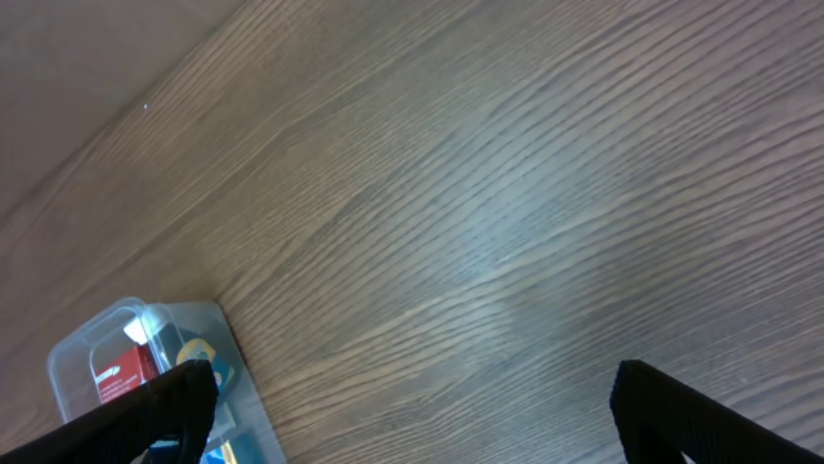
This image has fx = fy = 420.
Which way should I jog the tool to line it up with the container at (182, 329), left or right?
For the container at (182, 329), it's left.
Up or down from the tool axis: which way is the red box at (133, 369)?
In the tool frame, the vertical direction toward the red box at (133, 369) is down.
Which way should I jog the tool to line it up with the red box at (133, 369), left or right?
For the red box at (133, 369), it's left.
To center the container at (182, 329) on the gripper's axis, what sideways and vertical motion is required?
Shift 21.5 cm to the left and 17.6 cm down.
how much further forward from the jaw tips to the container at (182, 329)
24.4 cm along the approach axis.
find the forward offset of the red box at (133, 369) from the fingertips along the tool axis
22.6 cm.
